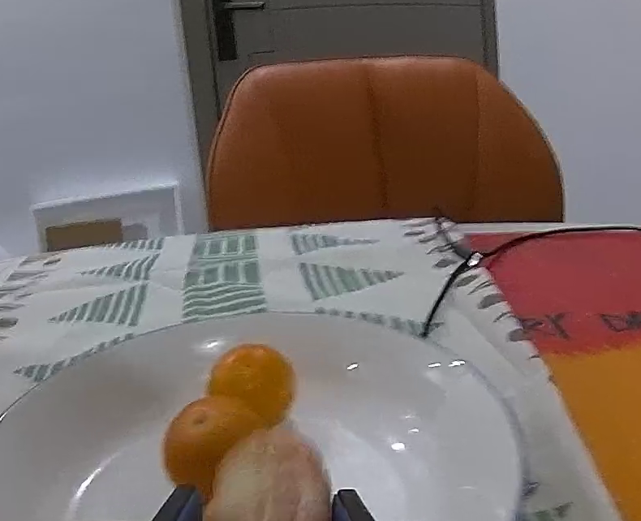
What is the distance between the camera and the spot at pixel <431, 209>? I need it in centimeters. 84.1 centimetres
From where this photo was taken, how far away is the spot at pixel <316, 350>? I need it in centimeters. 28.4 centimetres
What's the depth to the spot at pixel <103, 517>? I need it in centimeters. 21.1 centimetres
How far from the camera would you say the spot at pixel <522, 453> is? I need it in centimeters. 18.9 centimetres
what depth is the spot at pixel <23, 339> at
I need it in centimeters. 37.9 centimetres
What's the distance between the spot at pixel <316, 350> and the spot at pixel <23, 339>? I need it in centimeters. 22.4 centimetres
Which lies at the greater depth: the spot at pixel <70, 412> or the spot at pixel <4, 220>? The spot at pixel <4, 220>
